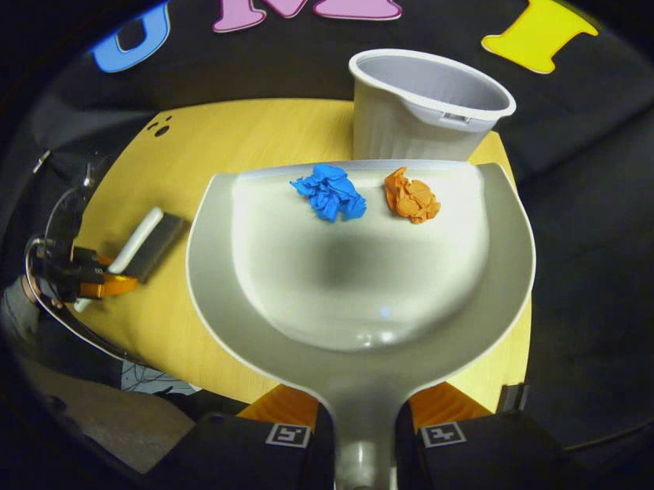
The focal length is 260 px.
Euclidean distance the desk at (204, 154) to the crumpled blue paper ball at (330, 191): 0.52 meters
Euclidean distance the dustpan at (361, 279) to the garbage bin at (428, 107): 0.20 meters
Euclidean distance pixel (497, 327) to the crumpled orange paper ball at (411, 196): 0.11 meters
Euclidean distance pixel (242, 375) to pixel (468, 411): 0.37 meters
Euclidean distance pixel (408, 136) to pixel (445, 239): 0.18 meters
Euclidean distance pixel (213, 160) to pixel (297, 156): 0.20 meters
